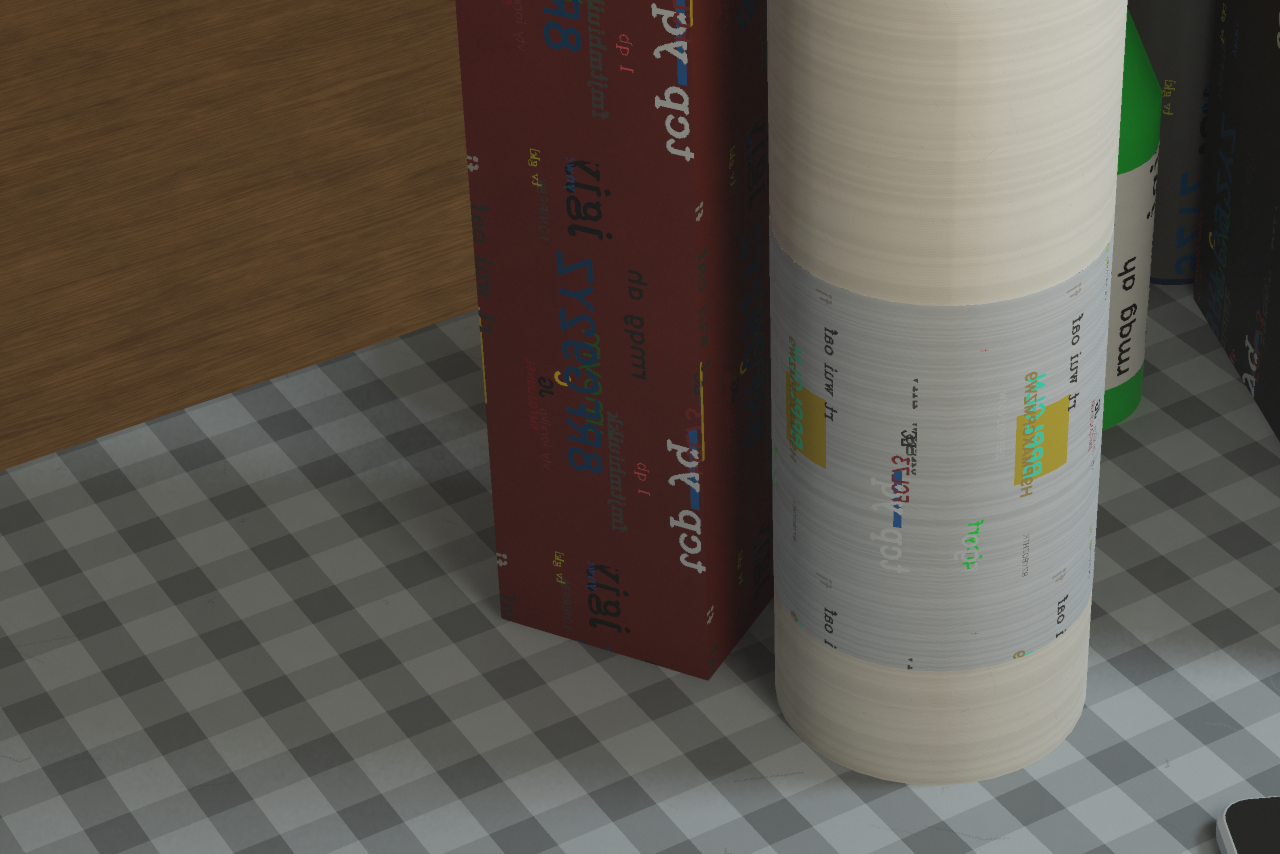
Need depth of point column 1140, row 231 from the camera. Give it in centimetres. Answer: Around 96.4 cm
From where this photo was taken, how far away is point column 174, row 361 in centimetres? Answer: Around 225.3 cm
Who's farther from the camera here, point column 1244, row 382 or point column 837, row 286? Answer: Point column 1244, row 382
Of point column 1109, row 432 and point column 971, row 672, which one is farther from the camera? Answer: Point column 1109, row 432
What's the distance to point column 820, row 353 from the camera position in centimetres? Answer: Around 79.8 cm
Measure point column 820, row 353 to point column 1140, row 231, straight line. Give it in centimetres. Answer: Around 20.2 cm
